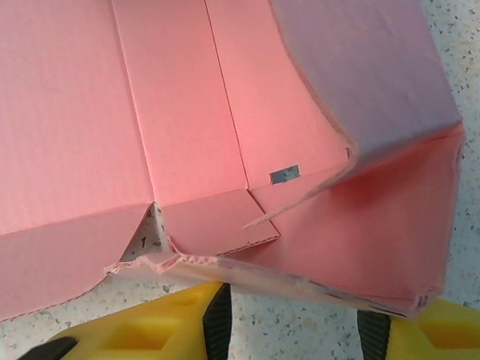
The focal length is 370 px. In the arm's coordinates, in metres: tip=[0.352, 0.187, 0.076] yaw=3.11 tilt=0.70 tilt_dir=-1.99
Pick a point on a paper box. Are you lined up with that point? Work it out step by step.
Paper box: pixel (233, 81)
Spot straight below the gripper: (247, 272)
Offset right in the picture: about -0.009 m
Offset up in the picture: about 0.081 m
Picture right, in the arm's axes = (cos(yaw), sin(yaw)) = (cos(3.11), sin(3.11)) = (-1.000, 0.032)
Picture up, in the arm's axes = (-sin(yaw), cos(yaw)) = (-0.032, -1.000)
Move = offset right * picture right + offset up * picture up = -0.009 * (-1.000, 0.032) + 0.081 * (-0.032, -1.000) = (0.006, -0.081) m
Target = tip + move = (0.352, 0.187) + (0.006, -0.081) = (0.358, 0.106) m
Distance to move = sqrt(0.006^2 + (-0.081)^2) = 0.081 m
Lined up (within 0.02 m)? 0.081 >= 0.02, so no
